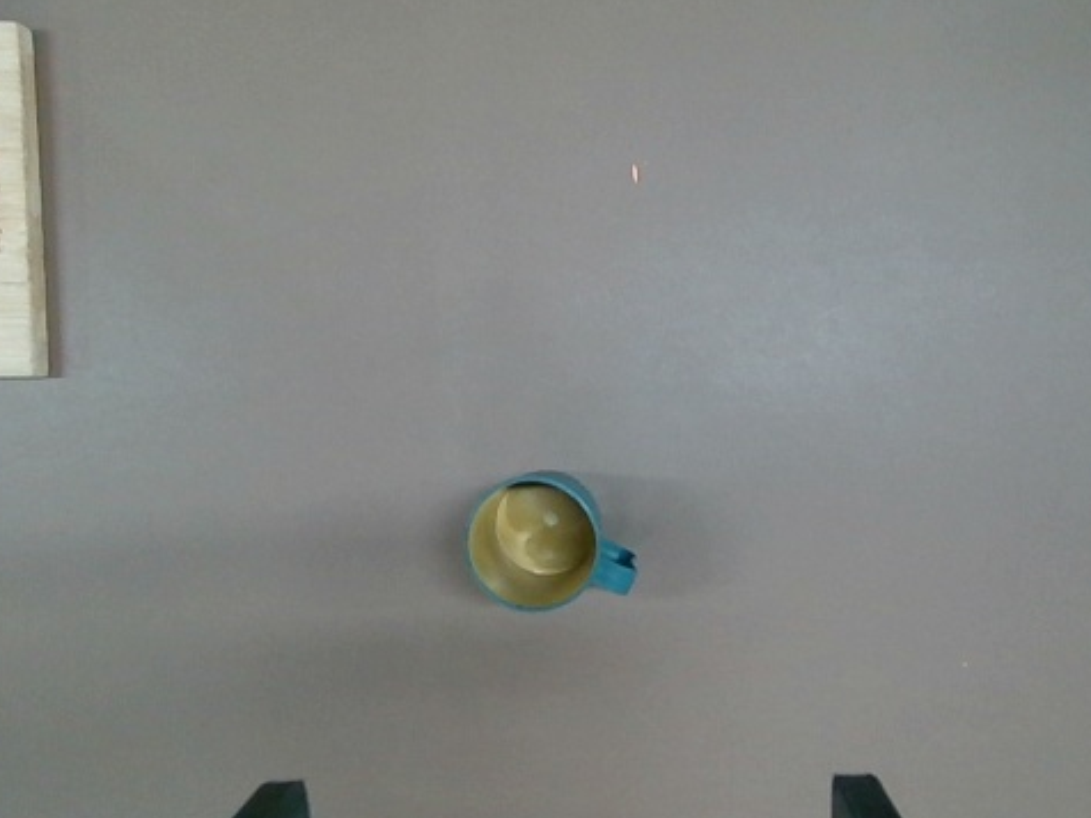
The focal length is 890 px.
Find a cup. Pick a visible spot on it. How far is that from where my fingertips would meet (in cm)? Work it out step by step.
Where the fingertips would meet: pixel (573, 793), depth ≈ 16.4 cm
Cup: pixel (539, 544), depth ≈ 61.6 cm
Ahead = object depth − fingertip depth = 61.6 − 16.4 = 45.2 cm
Right of the fingertips ≈ -5.3 cm
Down from the fingertips ≈ -0.9 cm
Straight-line distance = √(ahead² + right² + down²) = √(45.2² + (-5.3)² + (-0.9)²) = 45.5 cm
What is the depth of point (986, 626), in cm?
62.9
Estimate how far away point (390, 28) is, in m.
0.602
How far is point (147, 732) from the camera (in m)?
0.651
